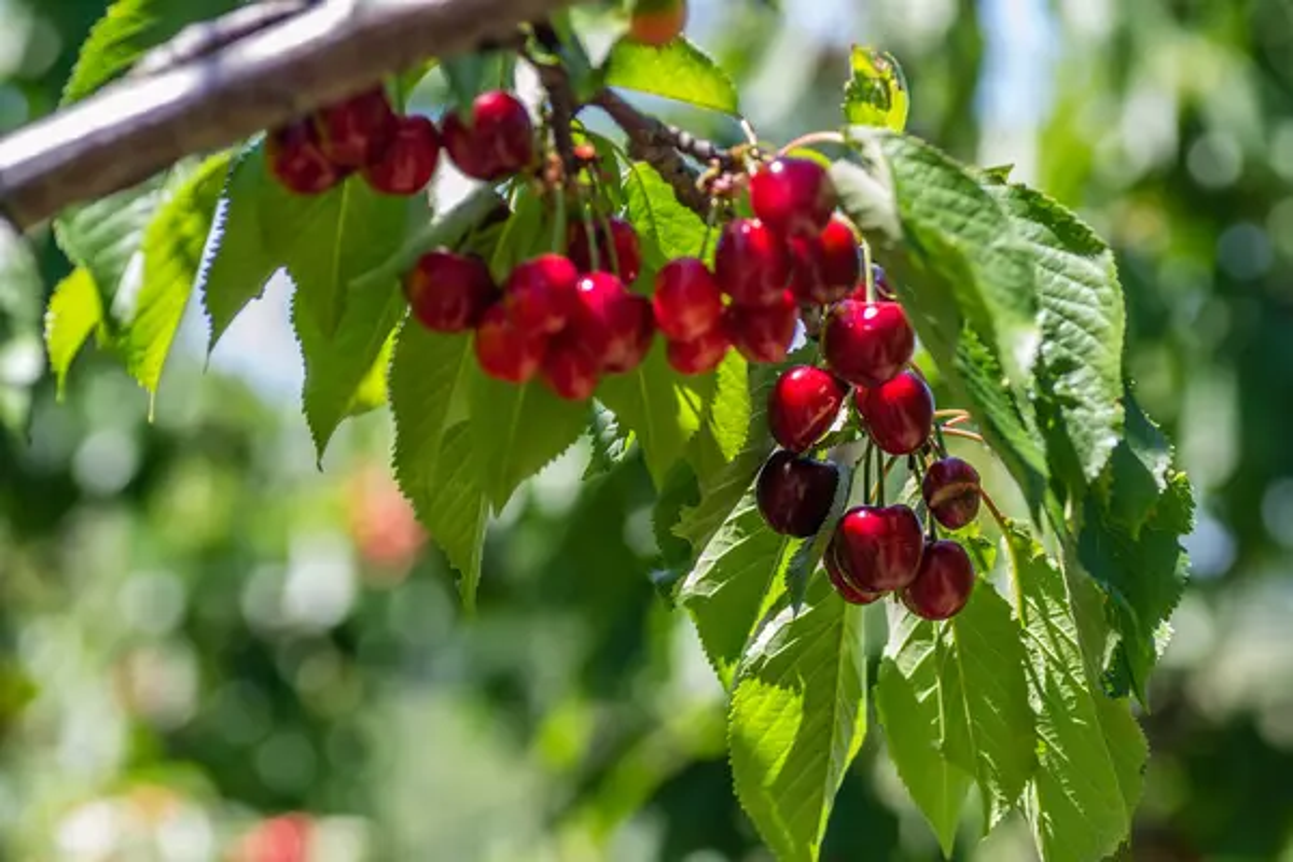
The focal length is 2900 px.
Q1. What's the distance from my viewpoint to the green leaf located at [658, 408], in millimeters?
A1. Roughly 760 mm from the viewpoint.

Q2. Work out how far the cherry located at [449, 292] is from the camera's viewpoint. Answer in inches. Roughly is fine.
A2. It's 28 in away.

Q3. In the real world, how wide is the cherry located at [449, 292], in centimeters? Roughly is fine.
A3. That'd be about 2 cm.

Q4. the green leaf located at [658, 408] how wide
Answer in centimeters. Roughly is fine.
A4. 3 cm

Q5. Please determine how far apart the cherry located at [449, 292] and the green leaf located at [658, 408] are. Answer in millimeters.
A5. Looks like 76 mm.

